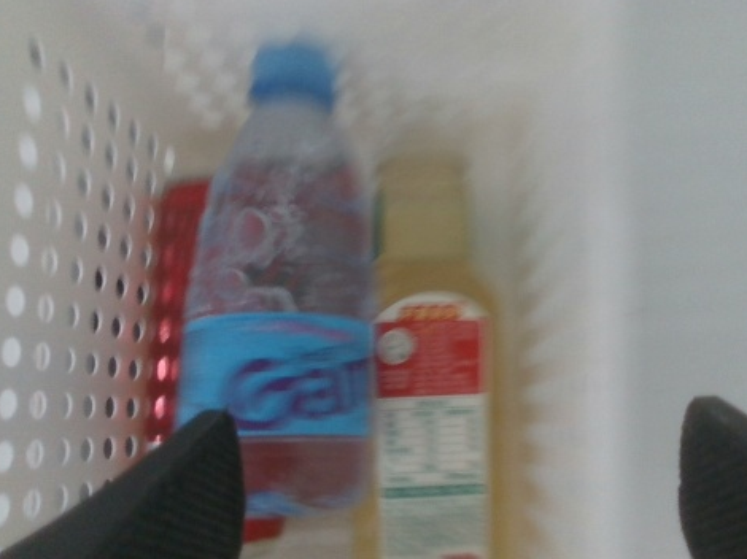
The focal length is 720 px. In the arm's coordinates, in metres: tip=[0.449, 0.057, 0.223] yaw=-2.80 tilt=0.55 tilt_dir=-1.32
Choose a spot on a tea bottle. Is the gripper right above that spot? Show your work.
Tea bottle: at (436, 383)
Spot straight below the gripper: (434, 433)
Gap right in the image ≈ 0.001 m
Gap up in the image ≈ 0.018 m
Image right, in the arm's axes = (cos(yaw), sin(yaw)) = (cos(-2.80), sin(-2.80)) = (-0.942, -0.335)
Image up, in the arm's axes = (-sin(yaw), cos(yaw)) = (0.335, -0.942)
Move = gap right × image right + gap up × image up = 0.001 × (-0.942, -0.335) + 0.018 × (0.335, -0.942) = (0.005, -0.017) m
New position = tip + move = (0.449, 0.057) + (0.005, -0.017) = (0.454, 0.040) m
Distance to move = √(0.005² + (-0.017)²) = 0.018 m
Lined up (within 0.02 m)? 0.018 < 0.02, so yes
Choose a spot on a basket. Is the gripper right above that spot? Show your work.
Basket: at (24, 305)
Spot straight below the gripper: (434, 433)
Gap right in the image ≈ -0.125 m
Gap up in the image ≈ 0.043 m
Image right, in the arm's axes = (cos(yaw), sin(yaw)) = (cos(-2.80), sin(-2.80)) = (-0.942, -0.335)
Image up, in the arm's axes = (-sin(yaw), cos(yaw)) = (0.335, -0.942)
Move = gap right × image right + gap up × image up = -0.125 × (-0.942, -0.335) + 0.043 × (0.335, -0.942) = (0.132, 0.001) m
New position = tip + move = (0.449, 0.057) + (0.132, 0.001) = (0.581, 0.058) m
Distance to move = √(0.132² + 0.001²) = 0.132 m
Lined up (within 0.02 m)? 0.132 ≥ 0.02, so no
